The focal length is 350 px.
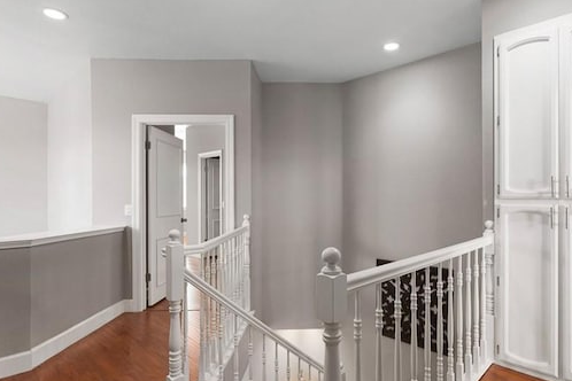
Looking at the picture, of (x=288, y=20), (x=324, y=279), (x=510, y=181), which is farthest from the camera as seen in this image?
(x=288, y=20)

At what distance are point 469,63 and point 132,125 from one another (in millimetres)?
3512

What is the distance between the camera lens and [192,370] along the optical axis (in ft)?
8.76

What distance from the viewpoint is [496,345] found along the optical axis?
2.35 metres

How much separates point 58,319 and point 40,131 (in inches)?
137

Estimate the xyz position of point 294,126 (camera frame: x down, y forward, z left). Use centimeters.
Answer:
(-85, 475, -13)

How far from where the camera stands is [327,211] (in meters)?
4.76

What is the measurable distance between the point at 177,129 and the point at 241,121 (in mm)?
4685

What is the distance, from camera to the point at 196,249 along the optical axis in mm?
2351

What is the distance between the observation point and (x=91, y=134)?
397cm

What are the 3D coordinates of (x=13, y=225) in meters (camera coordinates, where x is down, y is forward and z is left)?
(0.48, 5.11, 3.64)

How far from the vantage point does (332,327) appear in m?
1.18

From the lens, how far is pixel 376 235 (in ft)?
14.3

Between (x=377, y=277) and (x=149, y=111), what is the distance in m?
3.34

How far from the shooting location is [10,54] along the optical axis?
3.84 meters

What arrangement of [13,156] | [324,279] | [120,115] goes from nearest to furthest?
[324,279] → [120,115] → [13,156]

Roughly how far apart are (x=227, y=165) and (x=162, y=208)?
3.33 ft

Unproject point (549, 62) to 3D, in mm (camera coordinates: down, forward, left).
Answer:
(-831, 2169, -1712)

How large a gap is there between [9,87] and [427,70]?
506 cm

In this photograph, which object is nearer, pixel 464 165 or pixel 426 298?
pixel 426 298

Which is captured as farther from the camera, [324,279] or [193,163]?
[193,163]

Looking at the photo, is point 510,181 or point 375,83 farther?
point 375,83

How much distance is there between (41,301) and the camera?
273 cm
